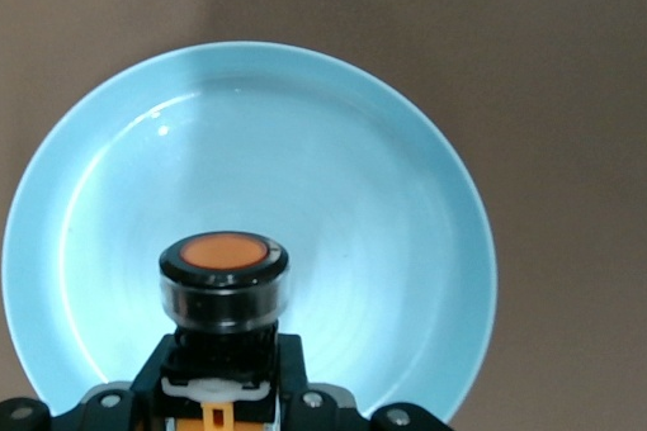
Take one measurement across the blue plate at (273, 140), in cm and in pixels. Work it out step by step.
Real size ≈ 17.7 cm
Opposite edges: (8, 225), (490, 233)
Size in the image = √((490 - 8)² + (233 - 225)²) = 482 px
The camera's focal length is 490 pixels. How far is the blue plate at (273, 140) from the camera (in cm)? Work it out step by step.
Depth = focal length × real size / size in the image = 490 × 17.7 / 482 = 18.0 cm
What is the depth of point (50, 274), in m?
0.196
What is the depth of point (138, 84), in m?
0.177
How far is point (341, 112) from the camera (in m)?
0.178
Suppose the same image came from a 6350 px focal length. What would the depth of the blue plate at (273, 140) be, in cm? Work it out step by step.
Depth = focal length × real size / size in the image = 6350 × 17.7 / 482 = 233.2 cm
